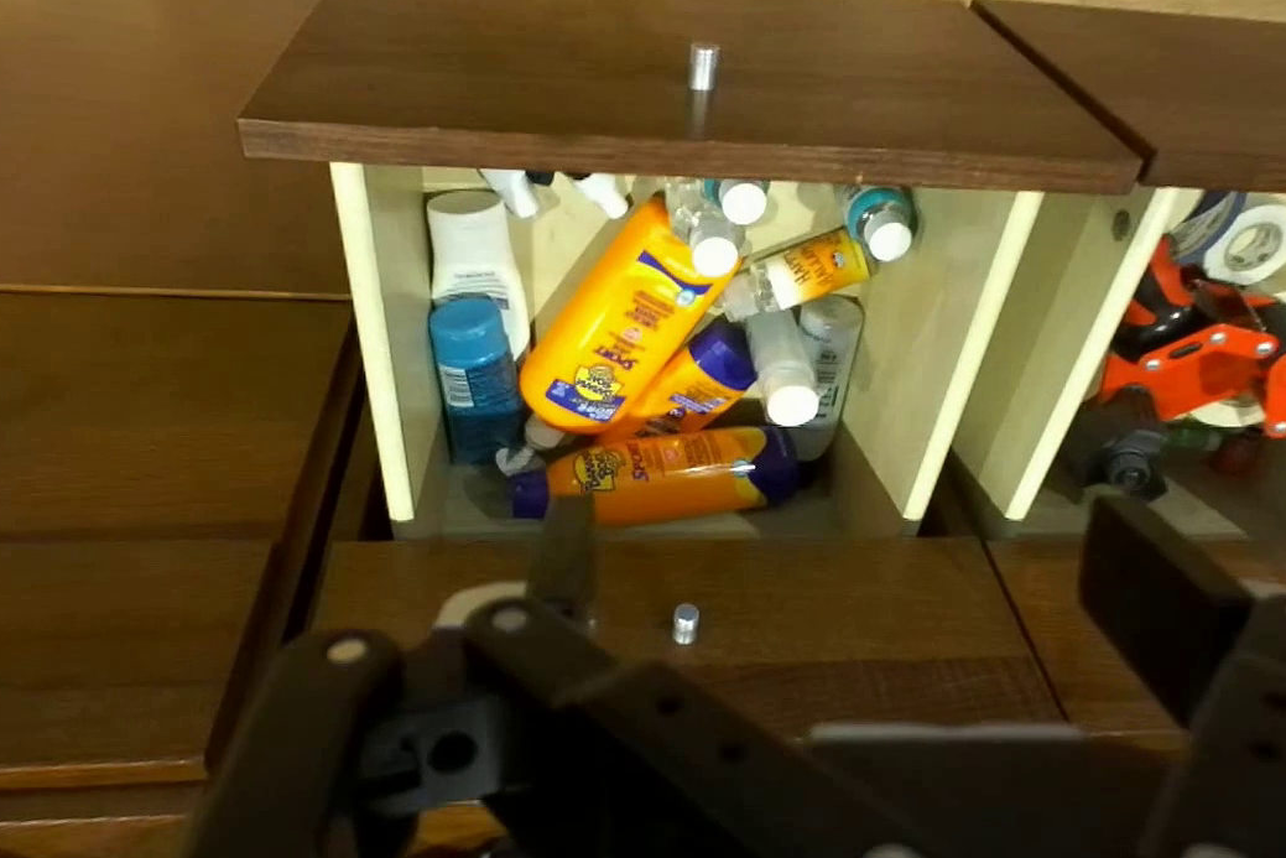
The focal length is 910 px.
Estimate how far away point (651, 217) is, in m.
0.525
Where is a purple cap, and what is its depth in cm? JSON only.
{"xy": [717, 348], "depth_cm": 58.4}
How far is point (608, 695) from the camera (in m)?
0.094
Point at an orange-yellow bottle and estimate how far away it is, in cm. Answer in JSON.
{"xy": [650, 289], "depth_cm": 54.1}
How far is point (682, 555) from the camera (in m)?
0.475
